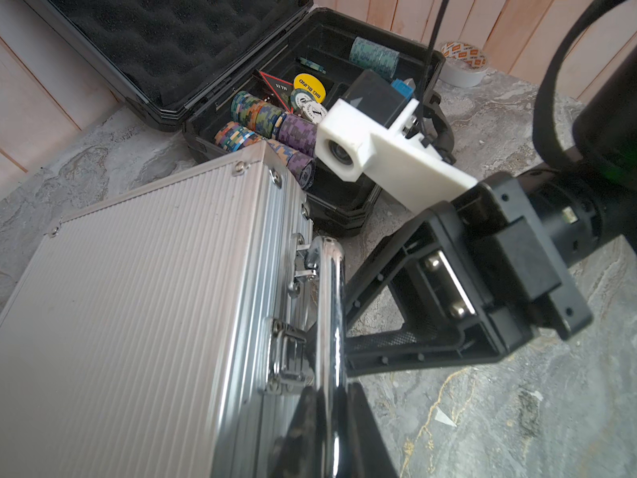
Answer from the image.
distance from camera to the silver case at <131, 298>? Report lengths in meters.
0.130 meters
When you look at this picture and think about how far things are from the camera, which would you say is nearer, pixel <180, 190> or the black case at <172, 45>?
pixel <180, 190>
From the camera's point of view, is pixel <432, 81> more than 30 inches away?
no
